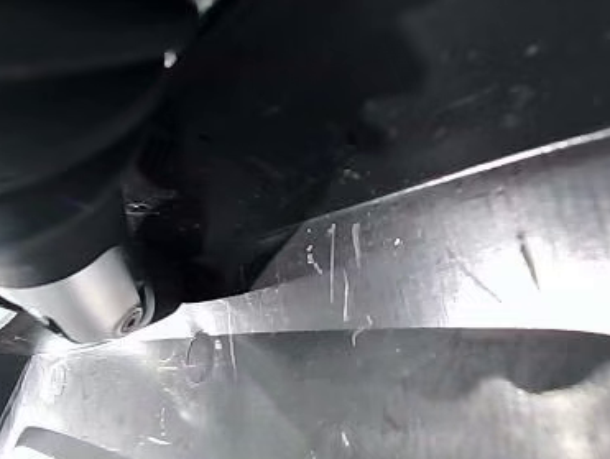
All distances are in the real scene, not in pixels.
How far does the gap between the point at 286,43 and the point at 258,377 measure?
9.9 centimetres

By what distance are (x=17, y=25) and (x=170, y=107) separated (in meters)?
0.04

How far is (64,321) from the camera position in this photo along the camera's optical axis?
12.6 cm

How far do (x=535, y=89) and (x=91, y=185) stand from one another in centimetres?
8.1

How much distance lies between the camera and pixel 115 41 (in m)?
0.07

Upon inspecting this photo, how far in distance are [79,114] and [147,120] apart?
0.01 metres

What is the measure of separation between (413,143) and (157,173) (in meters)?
0.06

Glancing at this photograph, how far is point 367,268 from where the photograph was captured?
0.13 meters

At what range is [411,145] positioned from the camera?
11.0 cm

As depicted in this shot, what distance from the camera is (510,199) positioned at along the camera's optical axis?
113 millimetres

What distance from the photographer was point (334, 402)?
140mm

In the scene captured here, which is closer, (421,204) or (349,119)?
(349,119)

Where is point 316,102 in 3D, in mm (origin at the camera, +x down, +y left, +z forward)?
(-24, -2, 101)

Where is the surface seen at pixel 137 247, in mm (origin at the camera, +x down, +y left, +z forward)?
(5, 43, 134)

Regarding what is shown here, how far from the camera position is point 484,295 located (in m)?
0.12

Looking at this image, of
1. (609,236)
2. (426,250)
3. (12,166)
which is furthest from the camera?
(426,250)

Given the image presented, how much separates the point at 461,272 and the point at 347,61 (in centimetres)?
5.6

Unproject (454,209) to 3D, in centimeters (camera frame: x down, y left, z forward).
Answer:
(-0.4, -3.5, 12.0)

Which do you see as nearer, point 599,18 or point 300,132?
point 599,18

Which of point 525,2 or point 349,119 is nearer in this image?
point 525,2

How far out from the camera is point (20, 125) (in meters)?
0.07

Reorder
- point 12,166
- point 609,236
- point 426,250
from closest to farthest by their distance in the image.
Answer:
point 12,166, point 609,236, point 426,250

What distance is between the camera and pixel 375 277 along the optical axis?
13.1 centimetres
